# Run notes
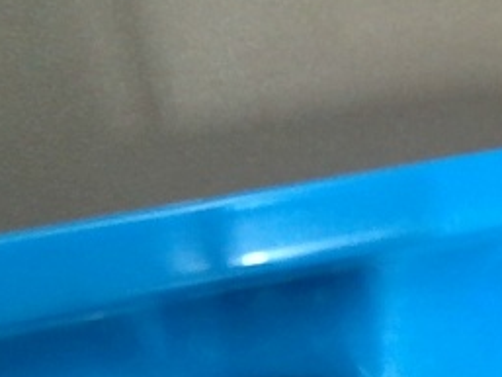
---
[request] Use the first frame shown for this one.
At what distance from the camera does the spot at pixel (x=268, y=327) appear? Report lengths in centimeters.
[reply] Approximately 15.8 centimeters.
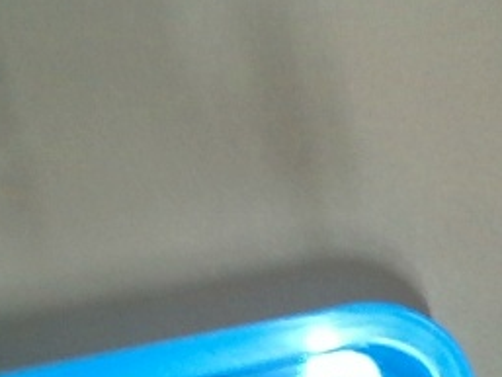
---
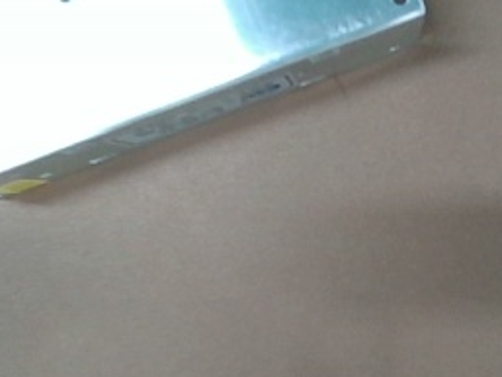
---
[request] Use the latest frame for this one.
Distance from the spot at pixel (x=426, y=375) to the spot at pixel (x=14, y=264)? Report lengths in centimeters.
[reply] Approximately 12.4 centimeters.
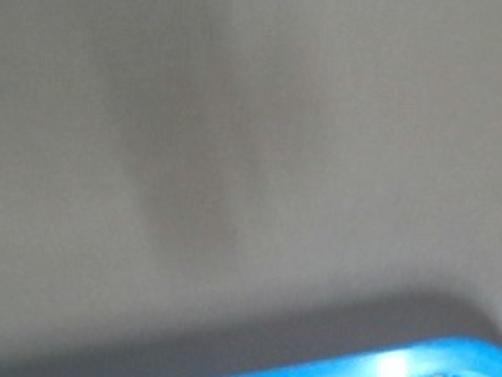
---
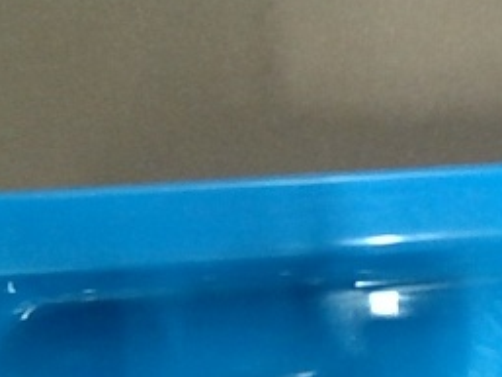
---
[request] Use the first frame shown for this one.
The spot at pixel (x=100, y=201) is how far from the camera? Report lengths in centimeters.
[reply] Approximately 15.1 centimeters.
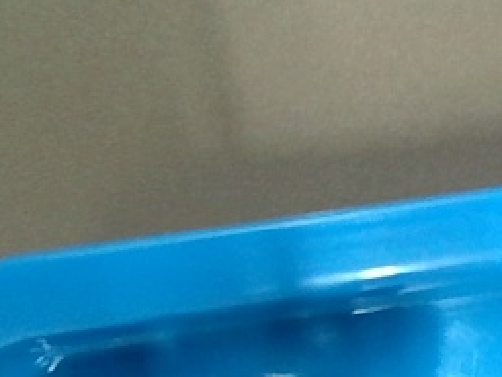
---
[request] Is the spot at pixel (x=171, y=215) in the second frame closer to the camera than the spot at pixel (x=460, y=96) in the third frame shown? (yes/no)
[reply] No.
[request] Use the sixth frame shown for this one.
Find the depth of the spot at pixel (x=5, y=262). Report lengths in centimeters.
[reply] Approximately 12.6 centimeters.
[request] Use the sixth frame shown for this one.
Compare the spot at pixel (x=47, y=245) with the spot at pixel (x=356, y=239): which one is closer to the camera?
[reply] The spot at pixel (x=356, y=239).
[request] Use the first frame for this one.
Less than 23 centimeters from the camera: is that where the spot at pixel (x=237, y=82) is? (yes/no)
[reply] Yes.
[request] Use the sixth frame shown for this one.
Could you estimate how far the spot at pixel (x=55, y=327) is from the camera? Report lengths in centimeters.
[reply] Approximately 12.7 centimeters.
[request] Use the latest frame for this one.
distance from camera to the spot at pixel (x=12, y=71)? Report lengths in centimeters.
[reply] Approximately 15.7 centimeters.
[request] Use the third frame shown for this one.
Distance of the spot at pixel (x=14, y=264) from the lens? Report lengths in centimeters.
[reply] Approximately 22.9 centimeters.
